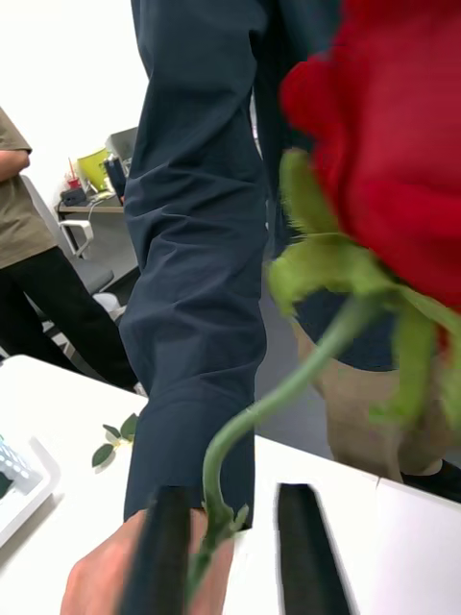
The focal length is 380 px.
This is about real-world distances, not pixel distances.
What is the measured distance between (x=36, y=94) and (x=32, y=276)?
53.70 inches

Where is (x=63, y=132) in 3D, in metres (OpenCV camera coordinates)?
(-0.966, -1.055, 2.234)

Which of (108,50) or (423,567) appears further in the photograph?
(108,50)

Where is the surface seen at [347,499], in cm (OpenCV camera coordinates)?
(15.5, 24.3, 47.8)

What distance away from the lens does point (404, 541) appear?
16.73 inches

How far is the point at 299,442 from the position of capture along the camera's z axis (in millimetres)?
1367

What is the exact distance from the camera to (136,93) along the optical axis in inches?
99.78

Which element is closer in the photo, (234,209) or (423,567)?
(234,209)

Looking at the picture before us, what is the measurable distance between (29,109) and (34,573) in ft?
7.556

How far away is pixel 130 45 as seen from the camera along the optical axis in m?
2.425

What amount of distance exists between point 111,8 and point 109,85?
1.402ft

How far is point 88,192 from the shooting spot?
2362 mm

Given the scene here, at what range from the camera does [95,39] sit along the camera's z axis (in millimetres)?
2251

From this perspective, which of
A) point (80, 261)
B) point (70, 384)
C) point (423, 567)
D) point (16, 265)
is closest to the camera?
point (423, 567)

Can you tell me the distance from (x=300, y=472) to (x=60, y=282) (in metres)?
1.161

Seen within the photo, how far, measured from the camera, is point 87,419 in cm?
70.0

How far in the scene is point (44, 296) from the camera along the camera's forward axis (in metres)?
1.380

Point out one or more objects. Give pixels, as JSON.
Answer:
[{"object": "navy sleeve", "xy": [201, 288]}, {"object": "bloom", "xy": [394, 144]}]
